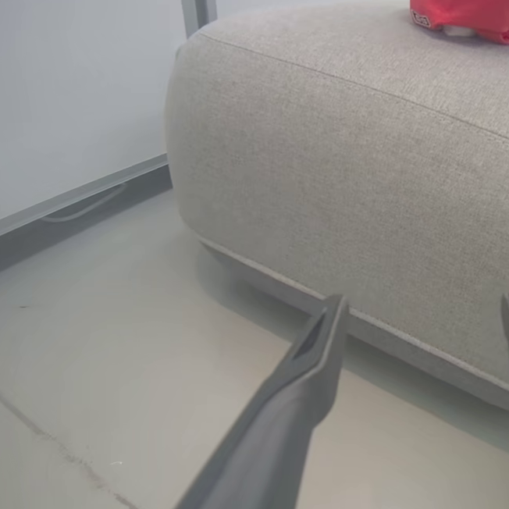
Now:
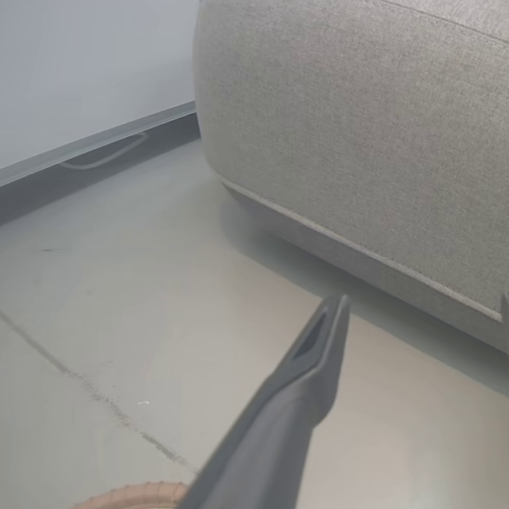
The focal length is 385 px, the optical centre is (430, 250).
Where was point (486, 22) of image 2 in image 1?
[435, 98]
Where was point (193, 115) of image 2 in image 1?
[168, 169]
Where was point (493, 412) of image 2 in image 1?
[467, 457]
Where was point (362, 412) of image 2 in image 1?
[336, 464]
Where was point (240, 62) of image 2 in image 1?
[209, 130]
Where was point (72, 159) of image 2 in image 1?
[49, 214]
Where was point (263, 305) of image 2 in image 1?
[238, 357]
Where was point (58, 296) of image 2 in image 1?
[33, 355]
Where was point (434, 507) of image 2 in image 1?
out of view
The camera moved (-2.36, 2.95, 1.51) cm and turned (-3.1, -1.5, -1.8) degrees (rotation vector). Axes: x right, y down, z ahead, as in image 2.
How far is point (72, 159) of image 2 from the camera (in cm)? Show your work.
Match in image 1: (49, 214)
Lens distortion: too large to triangulate
Depth ~ 51.2 cm
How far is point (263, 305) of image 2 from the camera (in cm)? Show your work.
Match in image 1: (238, 357)
Lens distortion: small
Corrected for the turn = (238, 357) rotated by (3.1, 1.5, 1.8) degrees = (250, 328)
Shift in y = 328 - 305 = 23 px
Pixels from centre = 328 - 250 = 78 px
Depth = (focal length * move down - pixels from centre * move ahead) / shift = (385 * 2.95 - 78 * 1.51) / 23 = (1135.75 - 117.78) / 23 = 1017.97 / 23 = 44.3 cm
